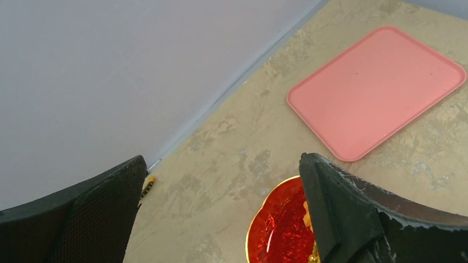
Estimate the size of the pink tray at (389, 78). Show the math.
Real size ≈ 30.8 cm
Opposite edges: (314, 132), (430, 47)
Size in pixels = √((430 - 314)² + (132 - 47)²) = 144 px
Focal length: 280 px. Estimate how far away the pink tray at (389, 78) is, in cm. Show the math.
Depth = focal length · real size / size in pixels = 280 · 30.8 / 144 = 59.9 cm
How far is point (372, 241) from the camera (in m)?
0.076
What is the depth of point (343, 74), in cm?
62.2
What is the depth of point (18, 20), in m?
0.400
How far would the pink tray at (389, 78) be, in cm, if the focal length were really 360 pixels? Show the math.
Depth = focal length · real size / size in pixels = 360 · 30.8 / 144 = 77.0 cm
